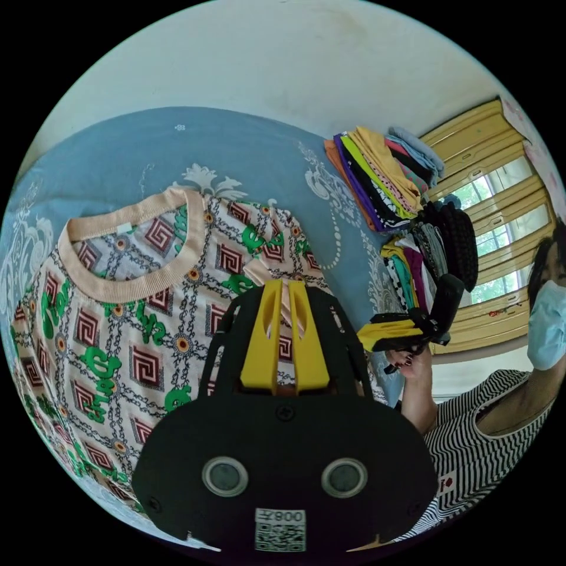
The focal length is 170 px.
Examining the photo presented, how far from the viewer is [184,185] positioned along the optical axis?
0.24m

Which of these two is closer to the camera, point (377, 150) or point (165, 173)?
point (165, 173)

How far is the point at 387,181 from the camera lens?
0.48 metres

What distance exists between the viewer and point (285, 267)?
0.32m

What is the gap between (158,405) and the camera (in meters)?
0.15

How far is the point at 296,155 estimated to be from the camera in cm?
47.1

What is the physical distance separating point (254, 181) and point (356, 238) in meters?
0.37

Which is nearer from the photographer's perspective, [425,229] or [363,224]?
[363,224]

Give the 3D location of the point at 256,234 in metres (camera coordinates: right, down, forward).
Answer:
(-0.055, -0.096, 0.292)

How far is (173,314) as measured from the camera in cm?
19.6

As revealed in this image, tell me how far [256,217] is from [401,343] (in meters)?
0.33

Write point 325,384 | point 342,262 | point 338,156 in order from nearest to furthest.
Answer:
point 325,384
point 342,262
point 338,156

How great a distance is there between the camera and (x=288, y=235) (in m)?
0.34

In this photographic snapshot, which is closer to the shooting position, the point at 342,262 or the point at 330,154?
the point at 342,262

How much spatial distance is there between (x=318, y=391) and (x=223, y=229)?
0.28 metres

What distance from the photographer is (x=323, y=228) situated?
1.424ft

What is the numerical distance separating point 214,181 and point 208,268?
190 millimetres

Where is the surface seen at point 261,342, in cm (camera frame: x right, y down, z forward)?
(-1.2, 2.7, 7.6)

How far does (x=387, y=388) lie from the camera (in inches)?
16.75

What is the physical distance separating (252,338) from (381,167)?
0.72 m

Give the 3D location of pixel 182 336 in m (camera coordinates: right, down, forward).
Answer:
(-0.143, 0.068, 0.195)

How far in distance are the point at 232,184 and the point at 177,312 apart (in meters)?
0.27

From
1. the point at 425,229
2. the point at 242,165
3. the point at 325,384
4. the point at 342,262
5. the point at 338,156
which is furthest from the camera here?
the point at 425,229
